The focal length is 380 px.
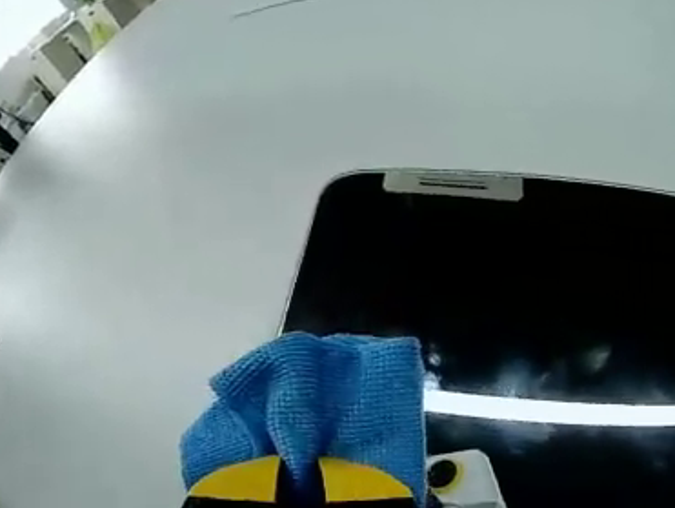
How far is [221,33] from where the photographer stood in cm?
41.0

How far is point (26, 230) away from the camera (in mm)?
309

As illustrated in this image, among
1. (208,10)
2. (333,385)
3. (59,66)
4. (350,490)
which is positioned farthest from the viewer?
(59,66)

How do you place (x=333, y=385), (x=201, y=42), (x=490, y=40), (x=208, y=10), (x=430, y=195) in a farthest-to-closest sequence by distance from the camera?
1. (x=208, y=10)
2. (x=201, y=42)
3. (x=490, y=40)
4. (x=430, y=195)
5. (x=333, y=385)

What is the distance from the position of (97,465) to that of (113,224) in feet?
0.572

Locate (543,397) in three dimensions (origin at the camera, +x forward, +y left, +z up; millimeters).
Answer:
(118, -77, -49)

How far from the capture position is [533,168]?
17.6 cm

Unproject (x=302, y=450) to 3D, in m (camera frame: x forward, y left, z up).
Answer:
(0.101, 0.009, -0.057)

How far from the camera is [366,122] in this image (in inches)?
8.94

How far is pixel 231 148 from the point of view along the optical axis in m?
0.253

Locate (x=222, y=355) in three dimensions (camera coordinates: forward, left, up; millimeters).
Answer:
(167, 53, -47)

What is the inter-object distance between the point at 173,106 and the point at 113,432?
296 millimetres

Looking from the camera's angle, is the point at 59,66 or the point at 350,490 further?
the point at 59,66

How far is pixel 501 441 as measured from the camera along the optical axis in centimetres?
11.4

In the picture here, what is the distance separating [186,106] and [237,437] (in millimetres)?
305

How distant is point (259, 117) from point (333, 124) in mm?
65

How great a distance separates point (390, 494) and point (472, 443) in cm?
4.9

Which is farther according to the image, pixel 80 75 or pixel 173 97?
pixel 80 75

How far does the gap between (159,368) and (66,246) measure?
174mm

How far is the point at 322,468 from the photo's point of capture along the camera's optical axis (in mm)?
94

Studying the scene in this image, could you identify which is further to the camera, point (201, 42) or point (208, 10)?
point (208, 10)

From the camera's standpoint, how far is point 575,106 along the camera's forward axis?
19.2cm

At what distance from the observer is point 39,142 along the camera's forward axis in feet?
1.529
